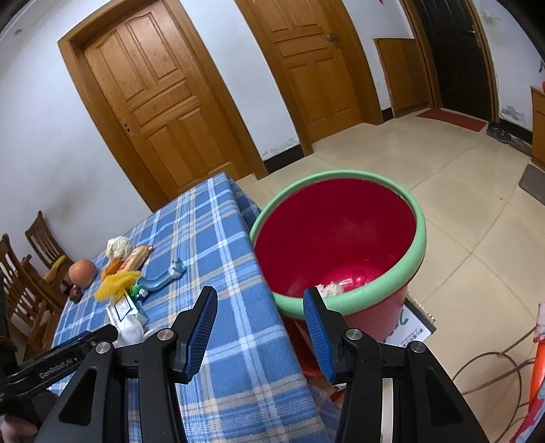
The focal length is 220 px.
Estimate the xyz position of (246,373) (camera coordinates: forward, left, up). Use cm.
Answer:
(14.4, 1.9, -11.9)

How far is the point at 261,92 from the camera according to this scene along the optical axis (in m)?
1.46

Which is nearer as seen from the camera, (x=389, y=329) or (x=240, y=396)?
(x=240, y=396)

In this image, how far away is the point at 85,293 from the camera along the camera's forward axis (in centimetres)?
35.6

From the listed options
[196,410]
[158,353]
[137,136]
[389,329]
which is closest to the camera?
[158,353]

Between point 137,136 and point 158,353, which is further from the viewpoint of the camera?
point 137,136

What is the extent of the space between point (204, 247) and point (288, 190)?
0.528 ft

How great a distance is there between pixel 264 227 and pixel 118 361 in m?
0.30

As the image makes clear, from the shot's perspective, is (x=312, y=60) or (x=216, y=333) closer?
(x=216, y=333)

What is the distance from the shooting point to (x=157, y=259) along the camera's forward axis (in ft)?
1.09

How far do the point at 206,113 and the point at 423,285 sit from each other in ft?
5.92

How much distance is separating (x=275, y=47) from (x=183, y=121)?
1009 mm

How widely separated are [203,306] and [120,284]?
241 millimetres

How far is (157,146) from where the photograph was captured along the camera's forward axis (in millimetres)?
1585

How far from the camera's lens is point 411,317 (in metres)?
0.34

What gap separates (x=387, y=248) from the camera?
36.0 centimetres

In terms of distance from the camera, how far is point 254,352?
158 millimetres

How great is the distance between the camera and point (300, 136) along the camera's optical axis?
5.673ft

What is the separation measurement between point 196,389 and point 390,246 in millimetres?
355

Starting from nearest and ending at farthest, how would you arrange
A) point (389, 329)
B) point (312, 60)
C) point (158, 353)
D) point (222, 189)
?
point (158, 353), point (389, 329), point (222, 189), point (312, 60)

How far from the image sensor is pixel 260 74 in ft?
4.52

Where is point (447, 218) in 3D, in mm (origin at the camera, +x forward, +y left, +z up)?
(791, -815, 28)

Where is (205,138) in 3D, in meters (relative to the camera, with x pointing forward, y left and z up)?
(1.694, 0.545, 0.692)
